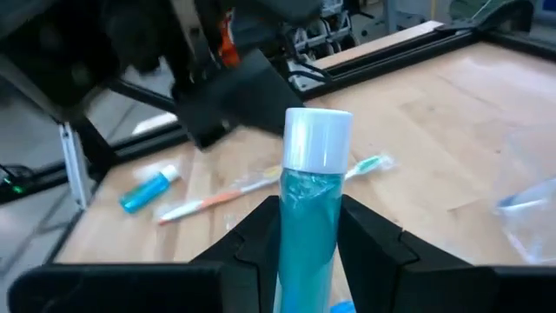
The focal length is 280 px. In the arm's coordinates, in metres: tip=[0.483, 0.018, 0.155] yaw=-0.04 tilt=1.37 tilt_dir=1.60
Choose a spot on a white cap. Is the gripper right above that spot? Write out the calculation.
White cap: at (317, 142)
Spot straight below the gripper: (306, 205)
Gap right in the image ≈ 0.011 m
Gap up in the image ≈ -0.006 m (as if seen from straight overhead; perspective puts the point's pixel above the landing spot)
Image right, in the arm's axes = (cos(yaw), sin(yaw)) = (cos(-0.04), sin(-0.04)) = (0.999, -0.040)
Image up, in the arm's axes = (-sin(yaw), cos(yaw)) = (0.040, 0.999)
Move = gap right × image right + gap up × image up = 0.011 × (0.999, -0.040) + (-0.006) × (0.040, 0.999) = (0.011, -0.006) m
New position = tip + move = (0.483, 0.018) + (0.011, -0.006) = (0.494, 0.012) m
Length of the move = √(0.011² + (-0.006)²) = 0.013 m
Lined up (within 0.02 m)? 0.013 < 0.02, so yes
